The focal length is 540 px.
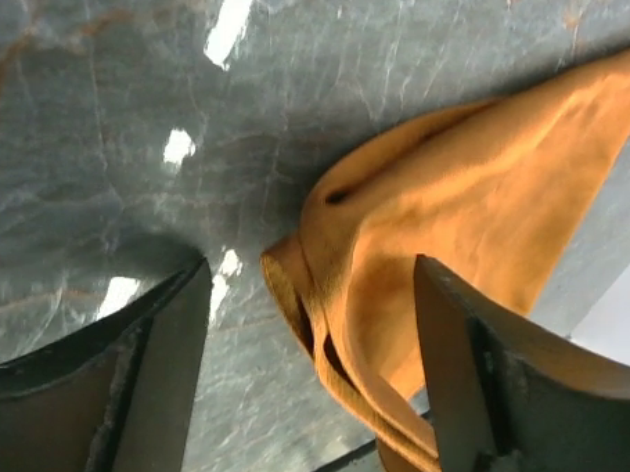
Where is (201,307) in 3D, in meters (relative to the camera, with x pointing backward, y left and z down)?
(-0.132, 0.027, 0.017)

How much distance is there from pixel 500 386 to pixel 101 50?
0.284 ft

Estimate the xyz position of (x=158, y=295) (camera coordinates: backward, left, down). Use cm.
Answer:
(-11.3, 3.2, 1.2)

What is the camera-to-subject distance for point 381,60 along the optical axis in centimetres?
14.3

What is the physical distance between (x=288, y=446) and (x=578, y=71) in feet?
0.762

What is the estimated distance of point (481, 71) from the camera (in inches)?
7.00

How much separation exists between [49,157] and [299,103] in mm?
60

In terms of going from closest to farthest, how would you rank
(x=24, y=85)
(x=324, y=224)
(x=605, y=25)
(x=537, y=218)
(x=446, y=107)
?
(x=24, y=85), (x=324, y=224), (x=446, y=107), (x=605, y=25), (x=537, y=218)

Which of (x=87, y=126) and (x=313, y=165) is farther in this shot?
(x=313, y=165)

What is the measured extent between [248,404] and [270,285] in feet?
0.292

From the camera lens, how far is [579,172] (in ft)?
0.876

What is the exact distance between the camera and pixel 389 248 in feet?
0.593

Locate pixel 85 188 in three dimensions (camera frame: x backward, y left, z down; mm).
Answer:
(-111, 47, -10)

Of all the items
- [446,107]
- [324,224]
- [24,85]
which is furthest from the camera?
[446,107]

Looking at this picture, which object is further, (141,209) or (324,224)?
(324,224)

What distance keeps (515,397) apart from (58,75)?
8.9 cm

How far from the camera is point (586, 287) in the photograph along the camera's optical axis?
61.3 cm

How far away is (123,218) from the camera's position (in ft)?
0.402

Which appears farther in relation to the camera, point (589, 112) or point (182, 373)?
point (589, 112)

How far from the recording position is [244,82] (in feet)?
0.389

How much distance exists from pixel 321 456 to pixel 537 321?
0.299 meters

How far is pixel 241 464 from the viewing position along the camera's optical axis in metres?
0.270

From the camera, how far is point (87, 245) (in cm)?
12.1
